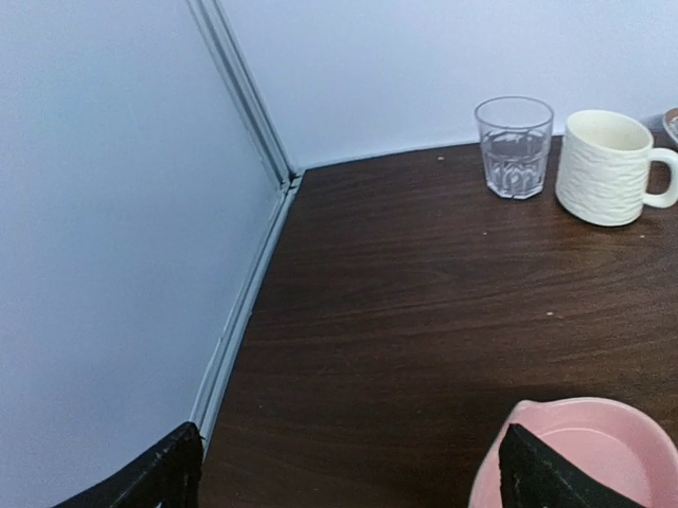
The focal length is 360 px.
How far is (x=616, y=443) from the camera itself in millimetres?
159

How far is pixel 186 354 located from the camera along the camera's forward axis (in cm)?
32.0

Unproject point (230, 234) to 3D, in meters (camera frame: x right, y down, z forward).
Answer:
(-0.146, -0.037, 0.424)

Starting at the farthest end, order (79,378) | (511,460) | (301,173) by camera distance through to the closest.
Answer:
(301,173) > (79,378) > (511,460)

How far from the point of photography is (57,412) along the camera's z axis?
175 mm

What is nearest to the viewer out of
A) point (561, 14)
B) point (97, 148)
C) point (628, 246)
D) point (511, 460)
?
point (511, 460)

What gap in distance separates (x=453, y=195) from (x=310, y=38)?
0.280 m

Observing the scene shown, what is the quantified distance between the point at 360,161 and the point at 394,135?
0.210 feet

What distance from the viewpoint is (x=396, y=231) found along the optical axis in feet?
1.223

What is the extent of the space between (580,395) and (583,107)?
0.414 meters

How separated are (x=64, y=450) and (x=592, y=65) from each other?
0.692 m

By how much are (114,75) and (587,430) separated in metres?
0.467

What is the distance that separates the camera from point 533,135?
0.297 meters

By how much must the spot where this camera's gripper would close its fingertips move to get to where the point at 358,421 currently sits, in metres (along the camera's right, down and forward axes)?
(0.006, 0.061, 0.148)

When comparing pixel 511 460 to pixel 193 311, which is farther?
pixel 193 311

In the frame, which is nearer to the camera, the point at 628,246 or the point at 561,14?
the point at 628,246

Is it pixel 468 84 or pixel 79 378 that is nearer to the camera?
pixel 79 378

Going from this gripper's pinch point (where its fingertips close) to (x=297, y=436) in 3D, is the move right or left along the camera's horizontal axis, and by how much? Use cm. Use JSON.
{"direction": "left", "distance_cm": 4.0}

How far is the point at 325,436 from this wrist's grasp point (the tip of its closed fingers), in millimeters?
163

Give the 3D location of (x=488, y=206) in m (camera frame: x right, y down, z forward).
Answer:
(0.150, -0.062, 0.359)

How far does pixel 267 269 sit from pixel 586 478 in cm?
36.3

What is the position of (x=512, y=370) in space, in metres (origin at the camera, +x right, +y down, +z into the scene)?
(0.119, 0.077, 0.233)

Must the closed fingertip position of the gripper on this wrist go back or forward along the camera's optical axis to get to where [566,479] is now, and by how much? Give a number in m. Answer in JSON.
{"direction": "back", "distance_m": 0.035}

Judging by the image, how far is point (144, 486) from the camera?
6.1 centimetres

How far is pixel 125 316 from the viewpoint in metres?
0.256

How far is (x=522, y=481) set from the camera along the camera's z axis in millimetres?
76

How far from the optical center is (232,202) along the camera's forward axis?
0.434 meters
